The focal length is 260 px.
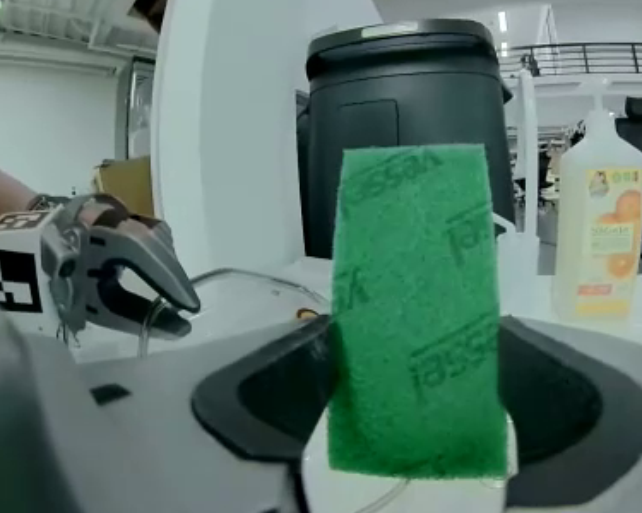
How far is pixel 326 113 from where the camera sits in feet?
1.916

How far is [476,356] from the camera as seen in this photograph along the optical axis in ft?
0.271

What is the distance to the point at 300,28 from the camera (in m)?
0.515

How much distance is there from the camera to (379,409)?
0.096 metres

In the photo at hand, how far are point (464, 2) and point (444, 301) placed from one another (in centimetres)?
530.8

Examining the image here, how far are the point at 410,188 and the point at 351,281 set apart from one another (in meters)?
0.042

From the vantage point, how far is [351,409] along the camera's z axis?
10.1 centimetres

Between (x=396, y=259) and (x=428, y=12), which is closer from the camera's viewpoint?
(x=396, y=259)

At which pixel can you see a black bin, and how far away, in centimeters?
(401, 132), 50.3 centimeters

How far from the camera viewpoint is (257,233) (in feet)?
1.812

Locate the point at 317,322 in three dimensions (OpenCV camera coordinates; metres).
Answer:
(-0.002, 0.024, 0.100)

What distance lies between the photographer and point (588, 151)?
0.525ft

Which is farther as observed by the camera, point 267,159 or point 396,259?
point 267,159

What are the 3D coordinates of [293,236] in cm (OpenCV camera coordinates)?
(-6.4, -4.5, 62.8)

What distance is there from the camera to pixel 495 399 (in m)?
0.079

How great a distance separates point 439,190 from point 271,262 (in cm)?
52.4

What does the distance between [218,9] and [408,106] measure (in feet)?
1.453

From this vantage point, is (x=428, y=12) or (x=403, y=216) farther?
(x=428, y=12)
